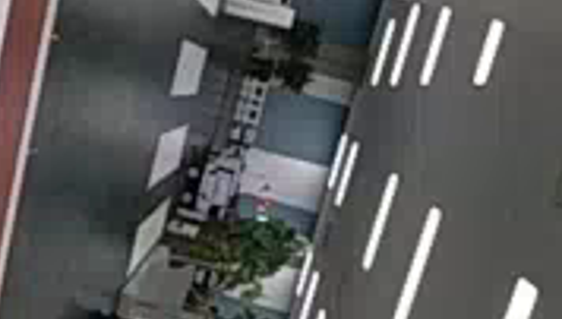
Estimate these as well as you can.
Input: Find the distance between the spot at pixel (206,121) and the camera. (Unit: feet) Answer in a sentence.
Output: The spot at pixel (206,121) has a depth from the camera of 32.6 feet.
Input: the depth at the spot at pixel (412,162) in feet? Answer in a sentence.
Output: The estimated depth of the spot at pixel (412,162) from the camera is 26.3 feet.
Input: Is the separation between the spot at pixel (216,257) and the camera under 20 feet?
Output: No
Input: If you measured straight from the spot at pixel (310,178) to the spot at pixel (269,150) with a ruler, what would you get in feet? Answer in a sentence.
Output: A string stretched from the spot at pixel (310,178) to the spot at pixel (269,150) would measure 3.5 feet.
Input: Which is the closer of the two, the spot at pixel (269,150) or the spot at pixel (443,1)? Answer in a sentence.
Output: In the comparison between the spot at pixel (269,150) and the spot at pixel (443,1), the closer to the camera is the spot at pixel (443,1).
